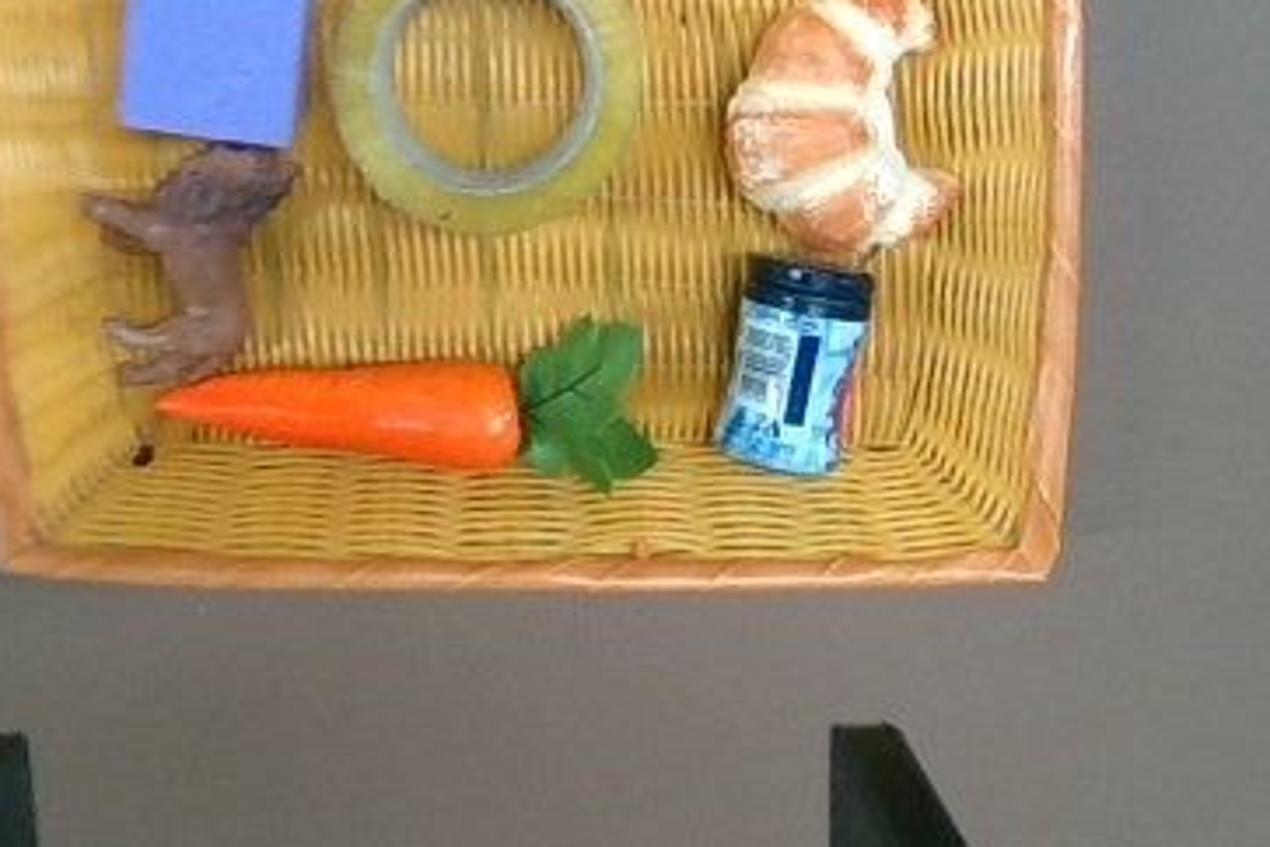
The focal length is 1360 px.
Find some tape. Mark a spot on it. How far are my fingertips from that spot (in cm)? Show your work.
Where the fingertips would meet: pixel (436, 750), depth ≈ 16.4 cm
Tape: pixel (474, 201), depth ≈ 49.0 cm
Forward = object depth - fingertip depth = 49.0 - 16.4 = 32.6 cm
Right of the fingertips ≈ -0.8 cm
Down from the fingertips ≈ -8.0 cm
Straight-line distance = √(forward² + right² + down²) = √(32.6² + (-0.8)² + (-8.0)²) = 33.6 cm
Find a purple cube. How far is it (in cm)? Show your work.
Location: (218, 22)
Edges: (126, 37), (304, 56)
Apparent size = √((304 - 126)² + (56 - 37)²) = 179 px
True size ≈ 6.1 cm
Depth = focal length × true size / apparent size = 1360 × 6.1 / 179 = 46.3 cm
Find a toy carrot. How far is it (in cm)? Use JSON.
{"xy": [554, 418], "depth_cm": 52.2}
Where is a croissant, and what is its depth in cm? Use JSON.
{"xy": [816, 162], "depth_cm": 48.9}
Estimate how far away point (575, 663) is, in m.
0.565
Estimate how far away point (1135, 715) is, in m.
0.571
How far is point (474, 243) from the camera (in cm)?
54.1
